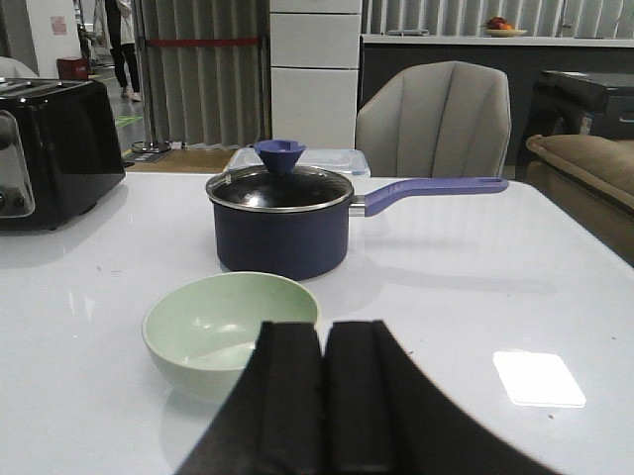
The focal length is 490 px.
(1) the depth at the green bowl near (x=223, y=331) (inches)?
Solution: About 17.8 inches
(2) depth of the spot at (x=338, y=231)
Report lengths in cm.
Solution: About 54.7 centimeters
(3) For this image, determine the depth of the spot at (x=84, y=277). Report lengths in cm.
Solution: About 54.5 centimeters
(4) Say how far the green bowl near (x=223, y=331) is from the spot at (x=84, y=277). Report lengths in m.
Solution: About 0.197 meters
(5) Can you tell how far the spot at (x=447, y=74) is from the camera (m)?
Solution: About 1.545 meters
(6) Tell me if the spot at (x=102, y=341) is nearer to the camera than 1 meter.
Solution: Yes
